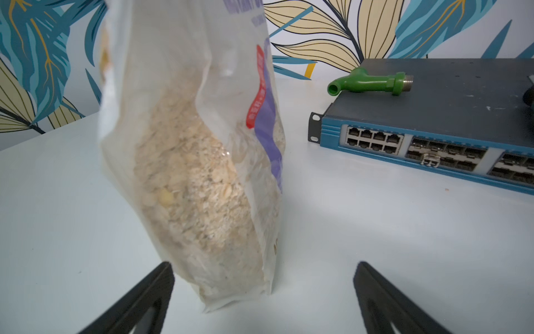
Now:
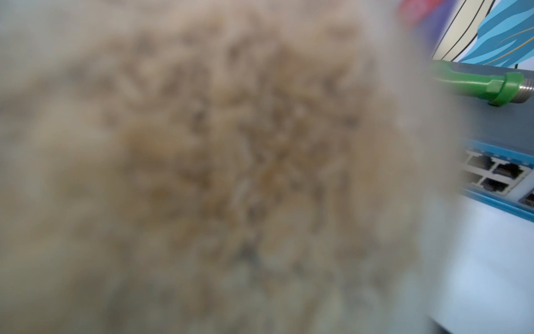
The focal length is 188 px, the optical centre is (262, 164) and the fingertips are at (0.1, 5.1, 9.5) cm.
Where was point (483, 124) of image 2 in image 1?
[384, 110]
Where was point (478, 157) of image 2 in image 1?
[377, 133]
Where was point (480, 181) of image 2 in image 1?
[382, 148]
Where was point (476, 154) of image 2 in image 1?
[375, 132]
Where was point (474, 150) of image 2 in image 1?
[373, 129]
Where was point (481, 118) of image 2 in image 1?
[385, 106]
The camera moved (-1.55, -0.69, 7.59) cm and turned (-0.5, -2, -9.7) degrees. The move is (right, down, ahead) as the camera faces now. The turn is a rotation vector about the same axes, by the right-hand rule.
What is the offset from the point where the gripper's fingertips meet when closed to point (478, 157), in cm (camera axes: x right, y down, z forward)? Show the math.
Same point in image 1: (377, 133)
Lens distortion: small
Without the rotation = (377, 133) rotated by (0.5, 2, 9.7) degrees = (390, 151)
Disparity in x = 390 - 478 = -88 px
Pixels from centre = 390 - 262 = 128 px
Depth = (focal length * move right - pixels from centre * move ahead) / disparity = (188 * (-1.55) - 128 * 7.59) / (-88) = (-291.4 - 971.52) / (-88) = -1262.92 / (-88) = 14.4 cm
Right of the camera = (x - centre x) * depth / focal length = (478 - 262) * 14.4 / 188 = 16.5 cm
Down from the camera = (y - centre y) * depth / focal length = (157 - 164) * 14.4 / 188 = -0.5 cm
Offset = (right, down, depth) - fingertips = (16.5, -0.5, 14.4) - (0.1, 5.1, 9.5) = (16.4, -5.6, 4.9) cm
Would closing now pinch that exact spot? no
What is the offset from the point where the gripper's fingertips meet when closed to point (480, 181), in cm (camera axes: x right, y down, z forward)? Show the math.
Same point in image 1: (382, 148)
Lens distortion: small
Without the rotation = (382, 148) rotated by (0.5, 2, 9.7) degrees = (393, 167)
Disparity in x = 393 - 480 = -87 px
Pixels from centre = 393 - 262 = 131 px
Depth = (focal length * move right - pixels from centre * move ahead) / disparity = (188 * (-1.55) - 131 * 7.59) / (-87) = (-291.4 - 994.29) / (-87) = -1285.69 / (-87) = 14.8 cm
Right of the camera = (x - centre x) * depth / focal length = (480 - 262) * 14.8 / 188 = 17.2 cm
Down from the camera = (y - centre y) * depth / focal length = (181 - 164) * 14.8 / 188 = 1.3 cm
Offset = (right, down, depth) - fingertips = (17.2, 1.3, 14.8) - (0.1, 5.1, 9.5) = (17.1, -3.8, 5.3) cm
Would closing now pinch that exact spot? no
